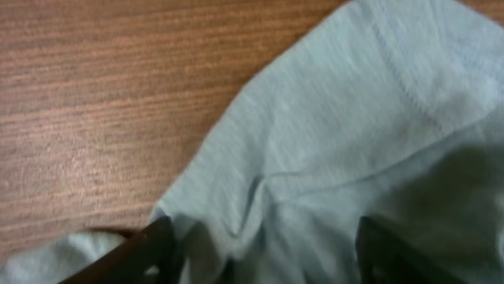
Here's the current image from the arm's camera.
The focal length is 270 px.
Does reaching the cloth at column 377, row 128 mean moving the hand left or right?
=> right
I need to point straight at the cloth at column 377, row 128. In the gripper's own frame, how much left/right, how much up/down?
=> right 4.5 cm, up 2.7 cm
